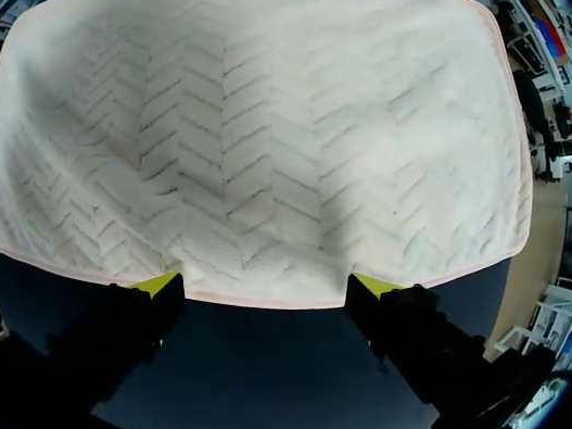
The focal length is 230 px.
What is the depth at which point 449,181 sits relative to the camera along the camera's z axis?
14.1 cm

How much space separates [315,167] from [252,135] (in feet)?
0.13

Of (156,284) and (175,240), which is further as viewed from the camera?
(175,240)

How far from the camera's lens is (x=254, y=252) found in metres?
0.12

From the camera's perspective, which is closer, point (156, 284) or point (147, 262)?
point (156, 284)

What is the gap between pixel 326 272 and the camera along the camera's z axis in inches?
5.05

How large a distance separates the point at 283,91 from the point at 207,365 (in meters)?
0.19

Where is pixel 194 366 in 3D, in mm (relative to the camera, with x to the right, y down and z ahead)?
(-63, 112, 130)

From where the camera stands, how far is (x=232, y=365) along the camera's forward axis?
0.13 meters

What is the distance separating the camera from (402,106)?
5.23 inches

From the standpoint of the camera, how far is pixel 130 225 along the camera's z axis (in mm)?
113

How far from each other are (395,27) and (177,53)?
7.09 inches

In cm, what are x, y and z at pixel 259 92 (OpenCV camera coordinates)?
(-1.5, -7.2, 12.2)

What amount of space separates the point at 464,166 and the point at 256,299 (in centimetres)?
18.4

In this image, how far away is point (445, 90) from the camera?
0.452 feet

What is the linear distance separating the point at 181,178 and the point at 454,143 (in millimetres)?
199

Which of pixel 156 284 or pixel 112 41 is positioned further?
pixel 112 41

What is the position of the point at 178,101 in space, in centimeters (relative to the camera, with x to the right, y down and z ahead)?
(-6.5, -6.9, 11.7)

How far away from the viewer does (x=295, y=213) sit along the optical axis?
0.13m

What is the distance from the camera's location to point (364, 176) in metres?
0.13

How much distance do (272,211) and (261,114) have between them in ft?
0.18
